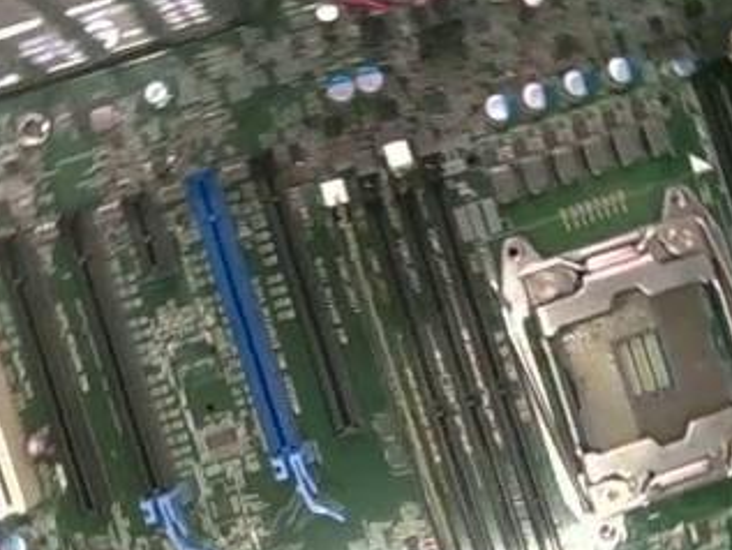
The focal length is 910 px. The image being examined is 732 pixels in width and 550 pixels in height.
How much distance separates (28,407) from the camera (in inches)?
11.49

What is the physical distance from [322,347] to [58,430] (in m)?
0.084

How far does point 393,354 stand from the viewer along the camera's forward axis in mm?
291

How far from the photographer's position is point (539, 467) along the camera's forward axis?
0.291m

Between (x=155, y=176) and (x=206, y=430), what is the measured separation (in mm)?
82

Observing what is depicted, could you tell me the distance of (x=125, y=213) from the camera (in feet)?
0.937

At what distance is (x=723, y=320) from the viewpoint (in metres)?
0.287

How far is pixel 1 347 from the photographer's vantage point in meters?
0.292

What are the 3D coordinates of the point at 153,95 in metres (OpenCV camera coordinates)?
(-0.067, -0.057, 0.292)

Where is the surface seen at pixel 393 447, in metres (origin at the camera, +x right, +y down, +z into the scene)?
(0.009, 0.055, 0.292)

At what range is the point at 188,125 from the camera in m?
0.293

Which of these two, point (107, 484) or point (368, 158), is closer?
point (368, 158)

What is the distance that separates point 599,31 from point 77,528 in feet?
0.757

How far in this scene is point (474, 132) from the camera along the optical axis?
0.958ft

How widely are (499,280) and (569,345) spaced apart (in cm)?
3.0

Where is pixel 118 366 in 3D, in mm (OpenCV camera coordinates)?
(-75, 28, 284)

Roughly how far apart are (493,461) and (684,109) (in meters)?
0.130

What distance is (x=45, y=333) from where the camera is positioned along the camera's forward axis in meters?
0.283

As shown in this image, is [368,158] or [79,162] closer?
[368,158]

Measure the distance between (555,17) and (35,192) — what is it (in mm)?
176
